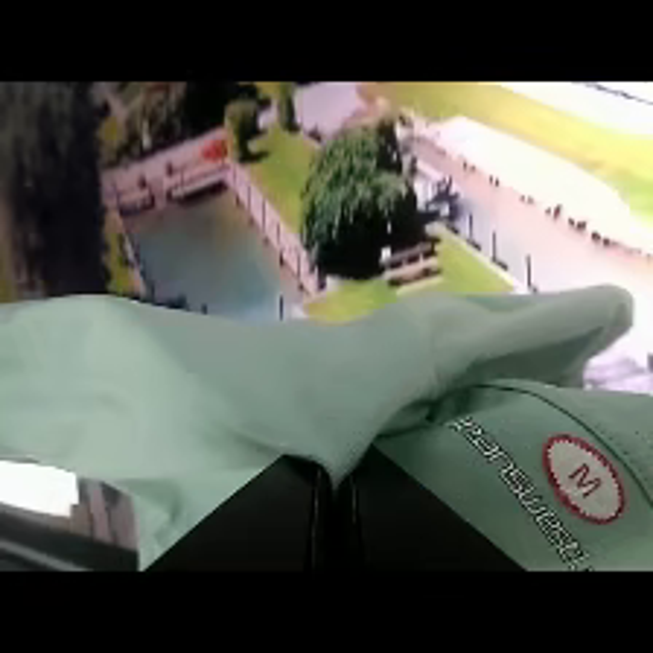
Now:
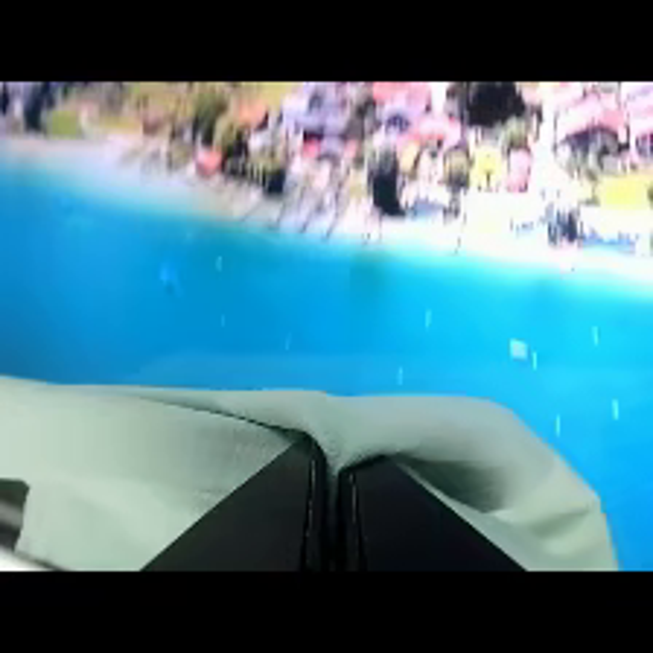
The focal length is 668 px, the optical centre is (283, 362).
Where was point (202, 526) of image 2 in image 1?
on the gripper
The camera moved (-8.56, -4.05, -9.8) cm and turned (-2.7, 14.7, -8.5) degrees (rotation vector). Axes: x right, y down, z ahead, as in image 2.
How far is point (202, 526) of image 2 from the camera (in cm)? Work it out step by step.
Same point in image 1: it moves with the camera, so can't triangulate
Depth by eye ≈ 11.7 cm
